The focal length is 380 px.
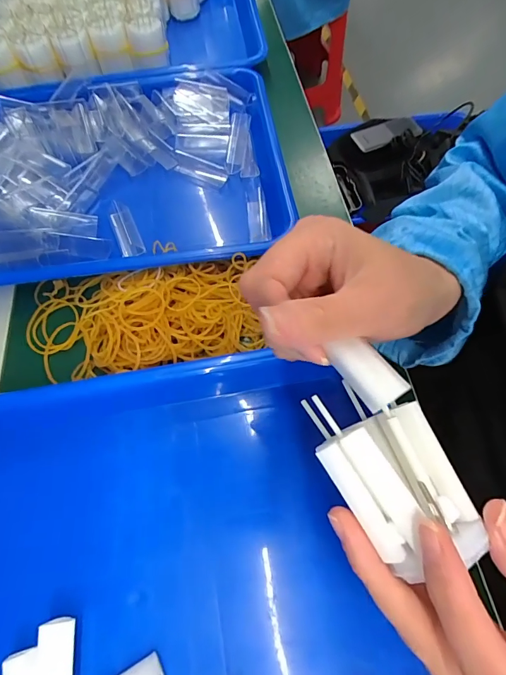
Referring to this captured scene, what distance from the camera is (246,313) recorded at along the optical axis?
0.285 m

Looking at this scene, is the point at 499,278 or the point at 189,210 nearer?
the point at 499,278

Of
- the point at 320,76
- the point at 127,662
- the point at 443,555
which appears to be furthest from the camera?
the point at 320,76

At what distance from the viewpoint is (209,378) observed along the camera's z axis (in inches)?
9.82

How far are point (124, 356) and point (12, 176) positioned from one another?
20.5cm

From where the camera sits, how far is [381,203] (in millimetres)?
649

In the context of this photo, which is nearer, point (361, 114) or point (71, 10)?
point (71, 10)

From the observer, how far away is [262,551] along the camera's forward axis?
22.8cm

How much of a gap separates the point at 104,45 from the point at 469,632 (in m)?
0.527

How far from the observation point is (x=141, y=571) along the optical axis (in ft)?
0.718

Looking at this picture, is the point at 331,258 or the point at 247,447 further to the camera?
the point at 247,447

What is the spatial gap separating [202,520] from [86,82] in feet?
1.370

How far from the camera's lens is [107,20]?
0.362m

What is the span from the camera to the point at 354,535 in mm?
154

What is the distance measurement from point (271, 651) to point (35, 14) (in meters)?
0.594

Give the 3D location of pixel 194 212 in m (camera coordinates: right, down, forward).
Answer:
(-0.054, -0.115, 0.336)

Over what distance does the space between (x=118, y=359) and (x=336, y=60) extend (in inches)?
55.26

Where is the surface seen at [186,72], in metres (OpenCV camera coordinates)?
(-0.071, -0.282, 0.382)

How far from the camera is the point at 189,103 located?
36.5 centimetres

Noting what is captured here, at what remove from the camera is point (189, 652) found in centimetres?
20.5

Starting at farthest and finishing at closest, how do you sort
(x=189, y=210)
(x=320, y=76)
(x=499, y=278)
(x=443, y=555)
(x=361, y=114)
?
(x=320, y=76), (x=361, y=114), (x=189, y=210), (x=499, y=278), (x=443, y=555)

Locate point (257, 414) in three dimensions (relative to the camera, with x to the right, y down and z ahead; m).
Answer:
(0.002, 0.051, 0.257)

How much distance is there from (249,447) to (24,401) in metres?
0.148
